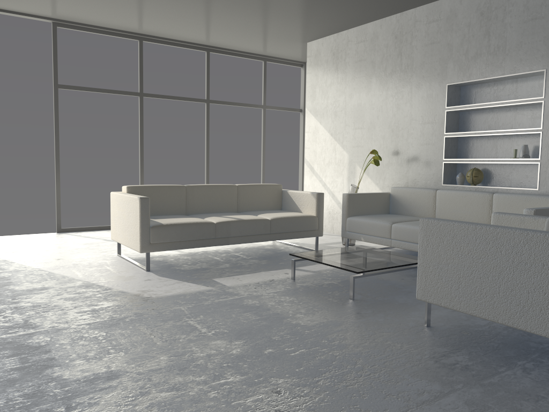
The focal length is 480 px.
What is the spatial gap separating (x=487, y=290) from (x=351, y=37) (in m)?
4.23

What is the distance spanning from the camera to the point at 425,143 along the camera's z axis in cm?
486

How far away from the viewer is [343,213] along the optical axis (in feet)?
15.4

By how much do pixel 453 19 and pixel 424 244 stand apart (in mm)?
3019

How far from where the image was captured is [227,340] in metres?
2.32

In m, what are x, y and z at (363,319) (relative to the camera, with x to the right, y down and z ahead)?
(0.50, 0.64, 2.67)

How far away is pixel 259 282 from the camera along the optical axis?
11.4ft

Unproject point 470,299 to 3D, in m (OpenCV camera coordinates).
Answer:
(0.93, 0.44, 2.27)

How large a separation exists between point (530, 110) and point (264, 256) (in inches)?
107

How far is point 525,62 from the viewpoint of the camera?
4.01m

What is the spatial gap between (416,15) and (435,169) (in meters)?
1.60

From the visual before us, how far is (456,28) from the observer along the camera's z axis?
14.9ft

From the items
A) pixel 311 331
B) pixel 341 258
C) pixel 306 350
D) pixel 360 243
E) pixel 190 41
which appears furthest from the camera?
pixel 190 41

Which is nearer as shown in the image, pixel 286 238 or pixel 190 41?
pixel 286 238

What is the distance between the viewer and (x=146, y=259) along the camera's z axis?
3769 millimetres

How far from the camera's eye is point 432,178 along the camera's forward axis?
4.81 metres

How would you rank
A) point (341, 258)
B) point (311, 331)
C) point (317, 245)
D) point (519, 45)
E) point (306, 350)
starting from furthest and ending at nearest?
point (317, 245) → point (519, 45) → point (341, 258) → point (311, 331) → point (306, 350)

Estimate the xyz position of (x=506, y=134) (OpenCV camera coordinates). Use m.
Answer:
(2.11, -0.64, 4.31)

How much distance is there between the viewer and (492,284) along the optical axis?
217 centimetres

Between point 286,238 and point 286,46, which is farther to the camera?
point 286,46

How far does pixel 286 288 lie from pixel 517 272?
5.29ft

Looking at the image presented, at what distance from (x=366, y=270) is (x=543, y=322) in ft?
3.93

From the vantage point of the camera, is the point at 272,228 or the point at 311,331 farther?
the point at 272,228
